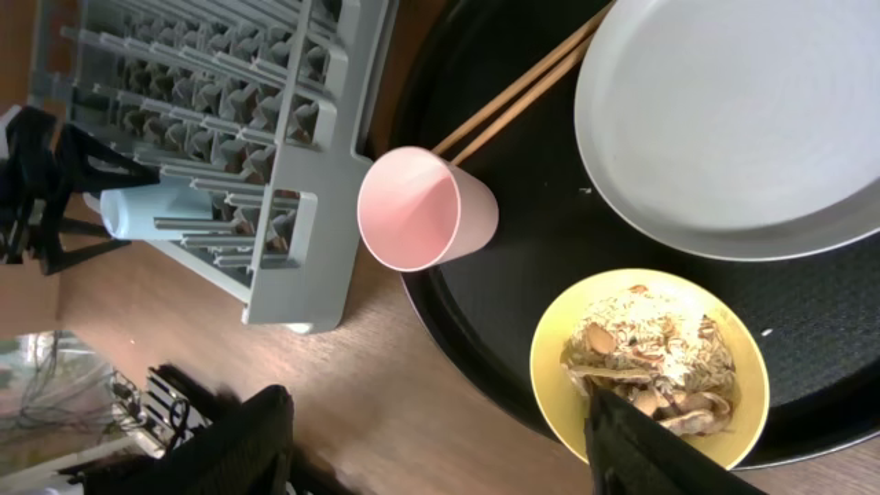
To be in line with the pink cup, the fingertips should slide 1.4 centimeters to the left.
Moving straight along its axis, the tool tip reaches the level of the pink cup after 22.5 centimeters.
